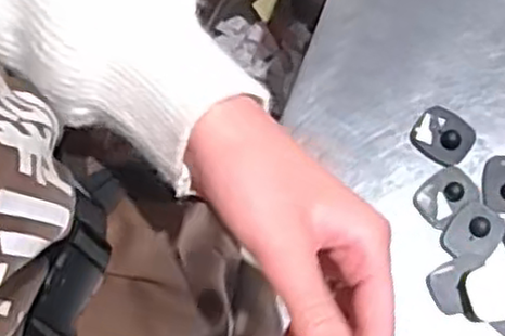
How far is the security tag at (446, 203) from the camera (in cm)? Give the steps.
Endpoints: (421, 216), (469, 177)
Actual span ≈ 4.8 cm
Apparent span = √((469 − 421)² + (216 − 177)²) = 62 px
Focal length ≈ 790 px
Depth = focal length × actual span ÷ apparent span = 790 × 4.8 ÷ 62 = 61.2 cm
